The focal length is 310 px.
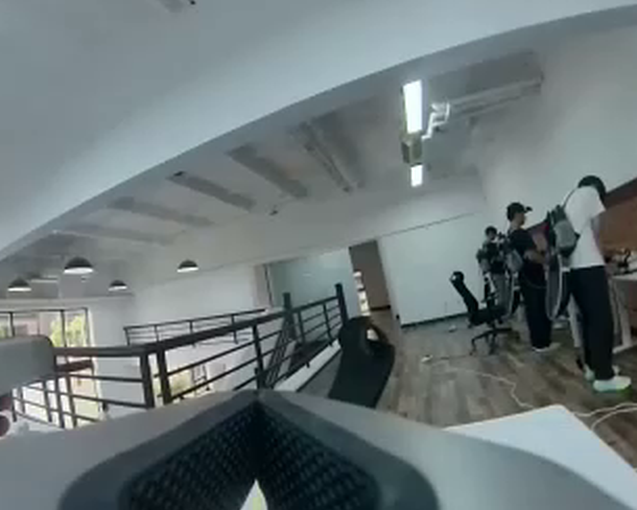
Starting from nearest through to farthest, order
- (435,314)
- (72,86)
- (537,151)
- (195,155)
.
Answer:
1. (195,155)
2. (72,86)
3. (537,151)
4. (435,314)

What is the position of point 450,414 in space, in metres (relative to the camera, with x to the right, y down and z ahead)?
(1.022, 1.211, 2.269)

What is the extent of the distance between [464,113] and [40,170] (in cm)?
432.2

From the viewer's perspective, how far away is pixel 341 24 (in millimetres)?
1386

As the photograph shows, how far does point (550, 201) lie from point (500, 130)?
1.327m

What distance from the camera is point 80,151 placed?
1956mm

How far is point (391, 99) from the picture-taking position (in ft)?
11.870

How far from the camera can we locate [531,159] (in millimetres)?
3501

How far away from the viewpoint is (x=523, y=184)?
12.820 feet

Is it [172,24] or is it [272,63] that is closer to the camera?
[272,63]

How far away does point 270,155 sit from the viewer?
4698 mm

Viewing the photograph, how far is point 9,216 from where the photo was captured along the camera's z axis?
2319 millimetres

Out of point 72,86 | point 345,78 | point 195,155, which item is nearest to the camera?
point 345,78

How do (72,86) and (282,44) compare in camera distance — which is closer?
(282,44)

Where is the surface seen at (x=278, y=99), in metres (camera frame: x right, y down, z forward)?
(-0.183, -0.781, 1.464)

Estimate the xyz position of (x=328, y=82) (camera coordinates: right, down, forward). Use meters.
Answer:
(0.070, -0.820, 1.392)

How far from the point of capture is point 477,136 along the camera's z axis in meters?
4.560

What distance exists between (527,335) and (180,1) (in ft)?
15.868

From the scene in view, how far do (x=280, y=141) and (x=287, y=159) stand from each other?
0.681 meters

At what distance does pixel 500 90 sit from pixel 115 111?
3.496m

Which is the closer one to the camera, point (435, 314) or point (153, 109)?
point (153, 109)

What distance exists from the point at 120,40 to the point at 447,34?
2316 mm

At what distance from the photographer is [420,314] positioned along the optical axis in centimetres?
552.2
